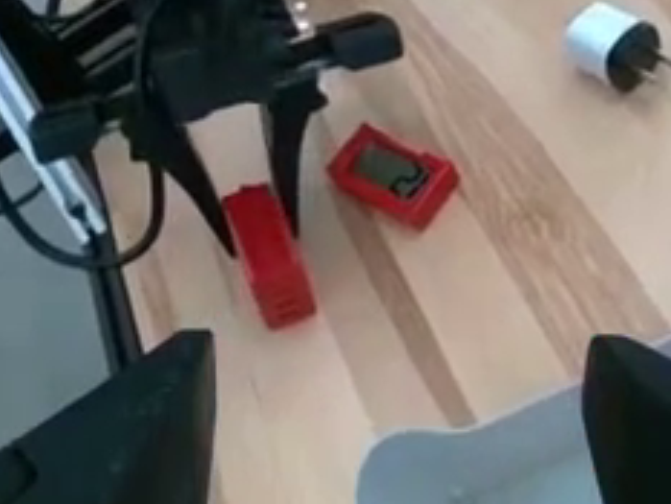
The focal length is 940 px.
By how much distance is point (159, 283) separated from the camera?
0.519m

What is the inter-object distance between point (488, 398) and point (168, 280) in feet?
0.652

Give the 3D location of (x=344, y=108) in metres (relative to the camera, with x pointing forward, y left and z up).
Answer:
(0.531, -0.005, 0.083)

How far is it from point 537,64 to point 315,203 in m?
0.138

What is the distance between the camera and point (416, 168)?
0.472 m

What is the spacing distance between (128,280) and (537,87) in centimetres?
25.0

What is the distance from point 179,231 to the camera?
53.2 cm

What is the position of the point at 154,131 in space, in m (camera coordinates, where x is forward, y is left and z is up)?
(0.433, 0.085, 0.057)

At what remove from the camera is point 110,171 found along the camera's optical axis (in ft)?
1.922

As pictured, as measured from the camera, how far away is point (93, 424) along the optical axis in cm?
7.9

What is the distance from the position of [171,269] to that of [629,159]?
25.0 centimetres

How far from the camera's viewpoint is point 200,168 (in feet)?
1.499

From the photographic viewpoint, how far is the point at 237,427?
17.80 inches

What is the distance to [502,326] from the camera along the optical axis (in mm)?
424

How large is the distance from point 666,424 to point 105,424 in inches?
1.98

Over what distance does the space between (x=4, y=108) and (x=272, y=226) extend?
0.201 m

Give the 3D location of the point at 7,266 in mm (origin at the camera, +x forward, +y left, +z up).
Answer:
(2008, 713, -30)

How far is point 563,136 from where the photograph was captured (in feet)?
1.515
